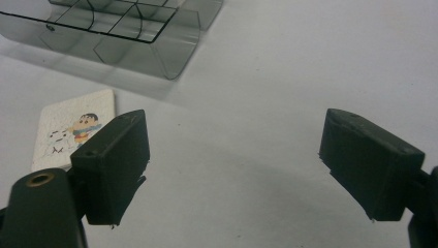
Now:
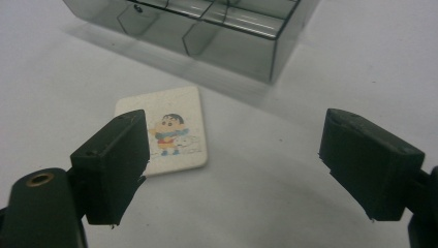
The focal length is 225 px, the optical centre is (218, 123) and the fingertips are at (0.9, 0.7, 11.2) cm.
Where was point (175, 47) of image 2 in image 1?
[93, 57]
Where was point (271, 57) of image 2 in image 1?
[155, 57]
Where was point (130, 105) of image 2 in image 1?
[54, 111]
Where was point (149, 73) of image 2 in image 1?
[74, 83]
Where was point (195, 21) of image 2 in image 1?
[95, 33]
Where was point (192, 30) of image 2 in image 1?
[101, 41]
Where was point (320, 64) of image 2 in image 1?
[217, 60]
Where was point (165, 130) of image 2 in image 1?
[81, 127]
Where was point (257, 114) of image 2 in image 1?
[162, 106]
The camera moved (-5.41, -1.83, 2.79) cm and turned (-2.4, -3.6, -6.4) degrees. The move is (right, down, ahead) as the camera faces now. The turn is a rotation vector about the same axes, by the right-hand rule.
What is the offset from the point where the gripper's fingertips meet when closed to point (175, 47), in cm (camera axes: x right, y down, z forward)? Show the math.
In image 1: (93, 57)
Lens distortion: small
Without the rotation = (93, 57) rotated by (2.4, 3.6, 6.4) degrees = (118, 36)
Shift in x = 118 - 175 = -57 px
Pixels from centre = 118 - 218 = -100 px
Depth = (focal length * move right - pixels from centre * move ahead) / shift = (225 * (-5.41) - (-100) * 2.79) / (-57) = (-1217.25 - (-279)) / (-57) = -938.25 / (-57) = 16.5 cm
Right of the camera = (x - centre x) * depth / focal length = (175 - 218) * 16.5 / 225 = -3.2 cm
Down from the camera = (y - centre y) * depth / focal length = (47 - 123) * 16.5 / 225 = -5.6 cm
Offset = (right, down, depth) - fingertips = (-3.2, -5.6, 16.5) - (0.9, 0.7, 11.2) = (-4.1, -6.3, 5.3) cm
Between the fingers? no
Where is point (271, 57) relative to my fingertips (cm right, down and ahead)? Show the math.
In image 1: (155, 57)
Lens distortion: small
Without the rotation = (155, 57) rotated by (2.4, 3.6, 6.4) degrees = (177, 42)
Shift in x = 177 - 271 = -94 px
Pixels from centre = 177 - 218 = -41 px
Depth = (focal length * move right - pixels from centre * move ahead) / shift = (225 * (-5.41) - (-41) * 2.79) / (-94) = (-1217.25 - (-114.39)) / (-94) = -1102.86 / (-94) = 11.7 cm
Right of the camera = (x - centre x) * depth / focal length = (271 - 218) * 11.7 / 225 = 2.8 cm
Down from the camera = (y - centre y) * depth / focal length = (57 - 123) * 11.7 / 225 = -3.4 cm
Offset = (right, down, depth) - fingertips = (2.8, -3.4, 11.7) - (0.9, 0.7, 11.2) = (1.9, -4.1, 0.5) cm
Between the fingers? no
